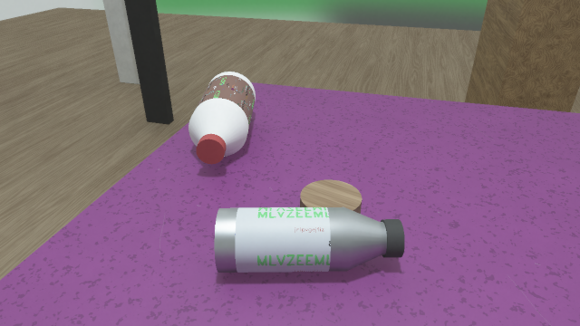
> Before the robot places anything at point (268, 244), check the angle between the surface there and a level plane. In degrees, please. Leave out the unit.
59
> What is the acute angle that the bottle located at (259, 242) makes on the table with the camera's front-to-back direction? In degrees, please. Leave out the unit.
89
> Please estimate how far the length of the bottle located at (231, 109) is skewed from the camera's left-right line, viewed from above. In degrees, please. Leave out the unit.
90
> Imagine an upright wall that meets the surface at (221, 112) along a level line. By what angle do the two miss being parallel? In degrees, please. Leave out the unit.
54
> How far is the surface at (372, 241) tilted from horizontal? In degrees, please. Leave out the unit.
60
